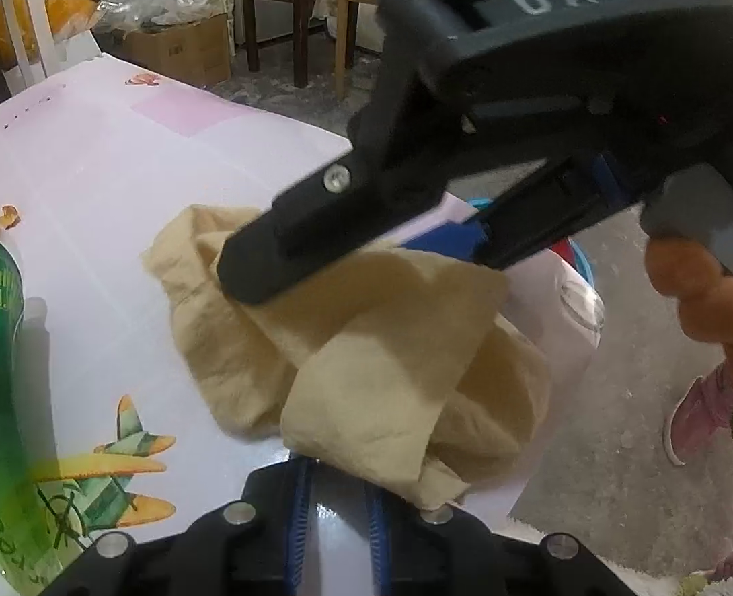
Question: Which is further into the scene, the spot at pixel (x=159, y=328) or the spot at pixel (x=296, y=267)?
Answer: The spot at pixel (x=159, y=328).

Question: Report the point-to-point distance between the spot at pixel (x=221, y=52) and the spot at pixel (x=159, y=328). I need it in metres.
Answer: ~1.472 m.

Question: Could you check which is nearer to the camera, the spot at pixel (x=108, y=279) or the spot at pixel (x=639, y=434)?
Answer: The spot at pixel (x=108, y=279).

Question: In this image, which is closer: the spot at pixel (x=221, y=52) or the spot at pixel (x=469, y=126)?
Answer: The spot at pixel (x=469, y=126).

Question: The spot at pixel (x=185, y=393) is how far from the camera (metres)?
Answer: ~0.150 m.

